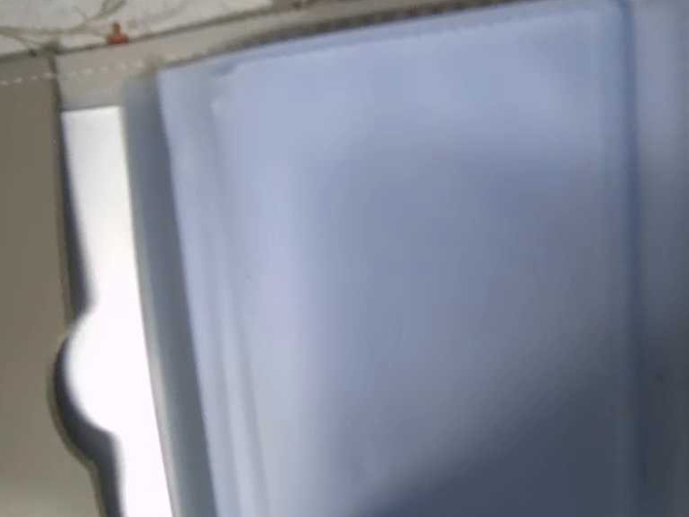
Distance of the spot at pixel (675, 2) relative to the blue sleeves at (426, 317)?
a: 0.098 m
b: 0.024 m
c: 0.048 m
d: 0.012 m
c
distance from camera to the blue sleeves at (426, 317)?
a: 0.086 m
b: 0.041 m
a
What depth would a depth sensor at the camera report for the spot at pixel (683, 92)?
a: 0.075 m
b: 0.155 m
a
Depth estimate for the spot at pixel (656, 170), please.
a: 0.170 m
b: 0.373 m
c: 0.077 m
c
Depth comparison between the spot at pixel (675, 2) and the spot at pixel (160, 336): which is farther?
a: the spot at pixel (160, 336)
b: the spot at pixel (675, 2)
a
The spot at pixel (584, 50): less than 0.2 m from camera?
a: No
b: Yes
b
